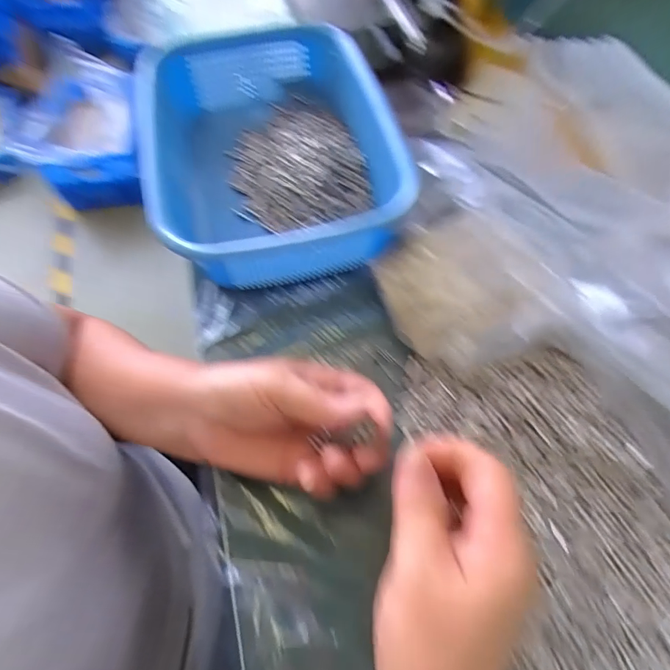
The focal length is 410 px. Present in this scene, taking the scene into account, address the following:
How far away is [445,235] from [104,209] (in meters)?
1.460

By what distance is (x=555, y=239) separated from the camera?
0.985ft

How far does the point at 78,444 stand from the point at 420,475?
0.210 meters

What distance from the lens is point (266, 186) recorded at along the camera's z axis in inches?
15.66

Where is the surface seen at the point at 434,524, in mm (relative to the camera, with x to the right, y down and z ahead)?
(46, 88, 191)

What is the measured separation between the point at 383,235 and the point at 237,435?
20.6 cm

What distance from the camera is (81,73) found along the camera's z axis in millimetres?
1424

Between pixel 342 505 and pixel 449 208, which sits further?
pixel 449 208

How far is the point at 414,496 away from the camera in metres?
0.200

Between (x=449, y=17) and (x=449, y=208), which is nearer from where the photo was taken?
(x=449, y=208)

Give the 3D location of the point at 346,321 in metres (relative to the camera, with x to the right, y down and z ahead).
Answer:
(0.010, -0.011, 0.349)

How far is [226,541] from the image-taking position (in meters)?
0.266

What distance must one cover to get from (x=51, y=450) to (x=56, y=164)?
1.402 meters

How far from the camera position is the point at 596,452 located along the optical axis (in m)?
0.275

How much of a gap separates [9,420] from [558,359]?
0.358m

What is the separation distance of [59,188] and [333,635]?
1.630 metres

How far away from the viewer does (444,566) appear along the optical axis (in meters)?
0.178

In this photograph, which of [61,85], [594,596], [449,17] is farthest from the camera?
[61,85]

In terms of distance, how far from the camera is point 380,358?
1.076 ft

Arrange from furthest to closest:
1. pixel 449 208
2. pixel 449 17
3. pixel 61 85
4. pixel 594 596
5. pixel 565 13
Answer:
1. pixel 61 85
2. pixel 565 13
3. pixel 449 17
4. pixel 449 208
5. pixel 594 596

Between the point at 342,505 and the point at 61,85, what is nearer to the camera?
the point at 342,505

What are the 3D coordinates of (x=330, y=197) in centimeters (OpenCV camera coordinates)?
(-0.4, -12.9, 38.7)

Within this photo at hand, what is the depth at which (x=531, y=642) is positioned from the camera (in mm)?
240
